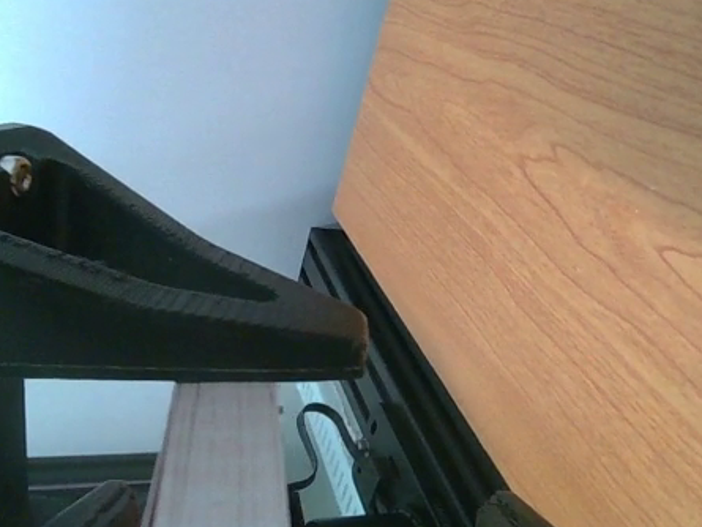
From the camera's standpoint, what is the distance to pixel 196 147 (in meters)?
0.48

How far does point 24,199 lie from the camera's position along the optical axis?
0.10 metres

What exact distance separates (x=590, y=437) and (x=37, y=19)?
416 millimetres

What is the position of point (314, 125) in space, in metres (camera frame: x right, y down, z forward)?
(-0.030, -0.110, 0.501)

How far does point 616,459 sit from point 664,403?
0.03m

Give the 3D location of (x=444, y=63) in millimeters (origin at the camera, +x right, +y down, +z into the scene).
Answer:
(49, -107, 343)

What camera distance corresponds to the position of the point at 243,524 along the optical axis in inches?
2.21

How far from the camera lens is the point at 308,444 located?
0.47 metres

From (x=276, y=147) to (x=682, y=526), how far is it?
39.2cm

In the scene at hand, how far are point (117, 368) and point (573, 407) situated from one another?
0.659ft

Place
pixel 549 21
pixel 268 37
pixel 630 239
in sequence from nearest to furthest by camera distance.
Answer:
pixel 630 239 → pixel 549 21 → pixel 268 37

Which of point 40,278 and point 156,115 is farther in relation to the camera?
point 156,115

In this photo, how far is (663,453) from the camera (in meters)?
0.20

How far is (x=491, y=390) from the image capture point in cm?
28.3

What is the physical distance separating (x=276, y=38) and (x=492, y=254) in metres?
0.26

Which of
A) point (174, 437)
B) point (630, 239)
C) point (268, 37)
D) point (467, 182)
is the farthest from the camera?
point (268, 37)

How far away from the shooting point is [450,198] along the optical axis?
0.33 m

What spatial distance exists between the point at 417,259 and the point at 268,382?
27.6cm

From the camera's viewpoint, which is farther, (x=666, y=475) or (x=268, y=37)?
(x=268, y=37)

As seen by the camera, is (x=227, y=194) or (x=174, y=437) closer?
(x=174, y=437)

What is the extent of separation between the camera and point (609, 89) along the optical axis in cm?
23.3

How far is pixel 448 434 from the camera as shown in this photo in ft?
1.05

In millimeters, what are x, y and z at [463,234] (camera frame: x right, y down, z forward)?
(55, -14, 314)
